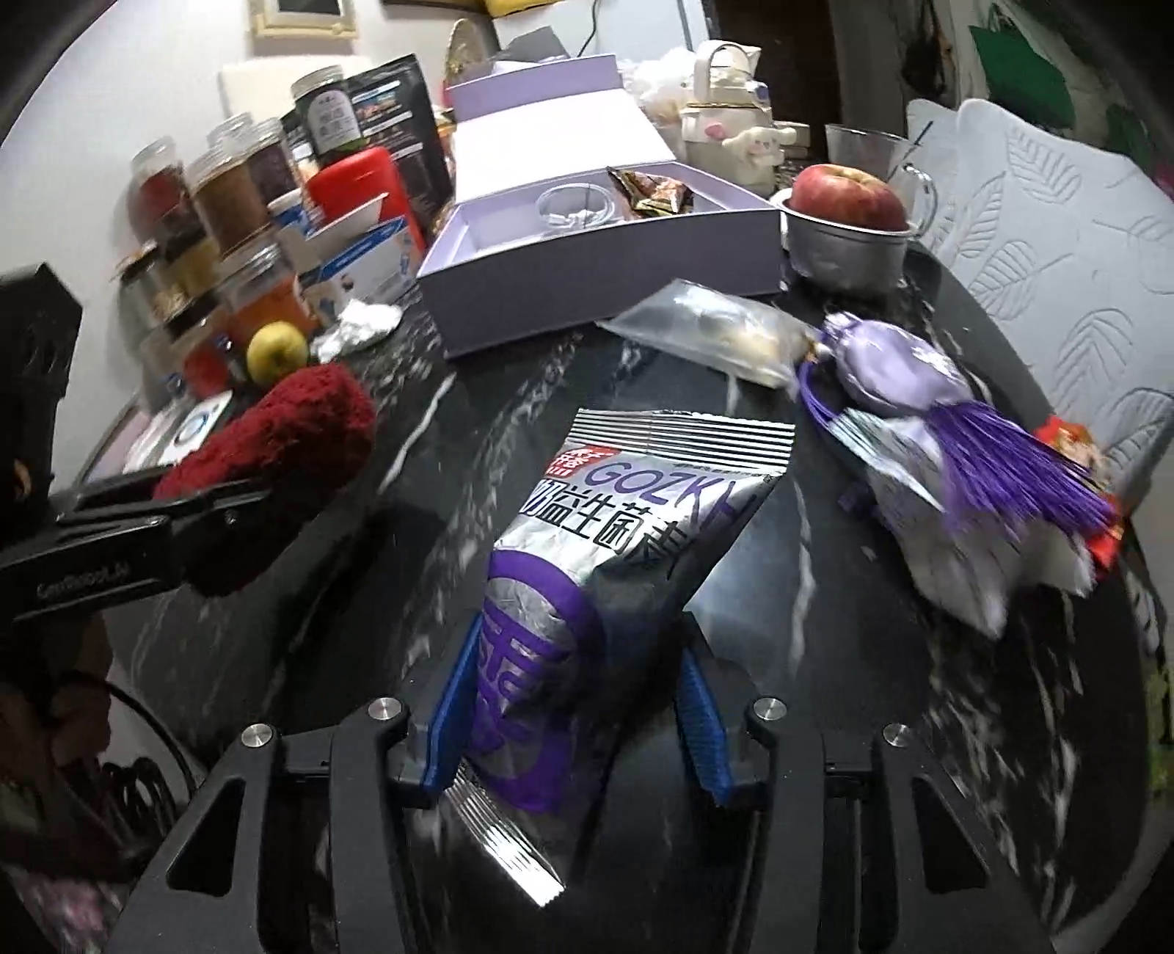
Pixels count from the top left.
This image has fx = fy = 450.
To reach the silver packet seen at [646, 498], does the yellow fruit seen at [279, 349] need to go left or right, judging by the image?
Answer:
right
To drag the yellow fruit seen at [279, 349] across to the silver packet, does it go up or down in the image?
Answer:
down
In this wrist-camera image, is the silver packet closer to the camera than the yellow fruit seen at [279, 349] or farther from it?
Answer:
closer
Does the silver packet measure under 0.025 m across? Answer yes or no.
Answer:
No
